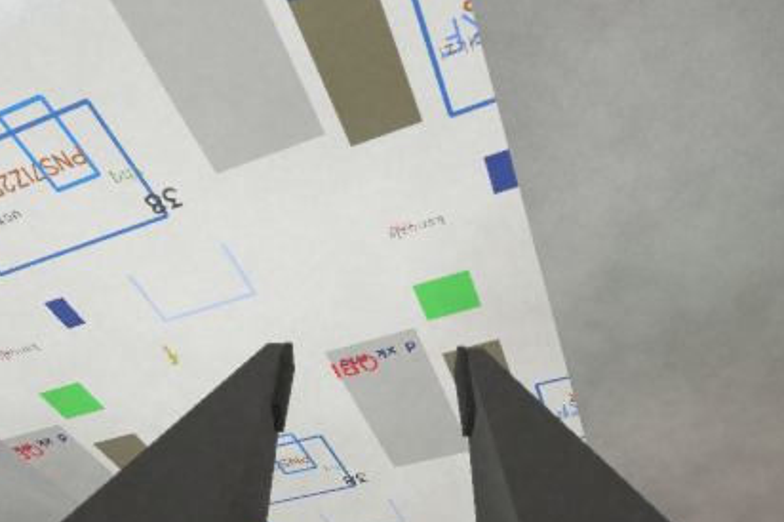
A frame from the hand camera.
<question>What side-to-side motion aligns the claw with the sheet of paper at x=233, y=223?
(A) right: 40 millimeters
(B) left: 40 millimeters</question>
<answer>(B) left: 40 millimeters</answer>
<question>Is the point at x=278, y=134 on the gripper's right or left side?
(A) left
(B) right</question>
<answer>(A) left</answer>
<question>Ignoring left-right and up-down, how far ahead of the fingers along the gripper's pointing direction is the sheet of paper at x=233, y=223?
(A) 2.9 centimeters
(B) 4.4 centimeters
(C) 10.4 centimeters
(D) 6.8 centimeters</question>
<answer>(B) 4.4 centimeters</answer>
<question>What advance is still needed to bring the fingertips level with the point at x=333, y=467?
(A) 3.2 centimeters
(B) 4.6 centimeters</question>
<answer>(B) 4.6 centimeters</answer>
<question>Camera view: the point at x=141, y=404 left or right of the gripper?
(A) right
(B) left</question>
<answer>(B) left</answer>
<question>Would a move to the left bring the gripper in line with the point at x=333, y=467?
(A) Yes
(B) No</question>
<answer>(A) Yes</answer>
